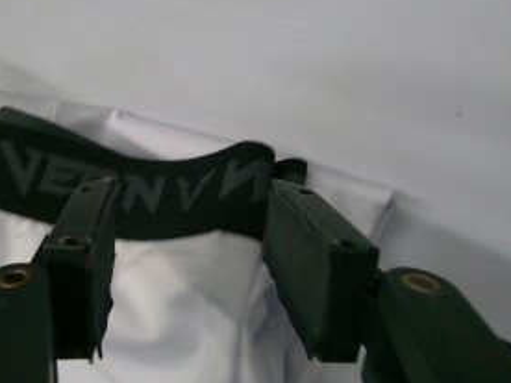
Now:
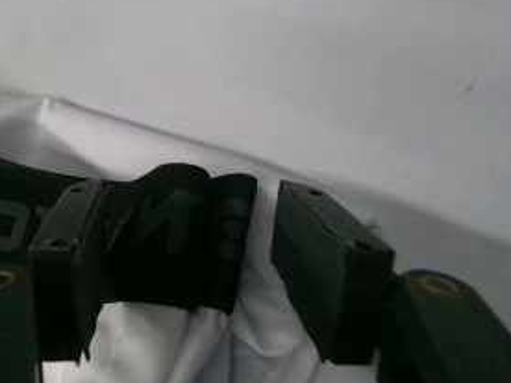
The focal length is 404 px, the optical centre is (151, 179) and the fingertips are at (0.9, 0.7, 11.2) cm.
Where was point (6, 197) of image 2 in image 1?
[101, 164]
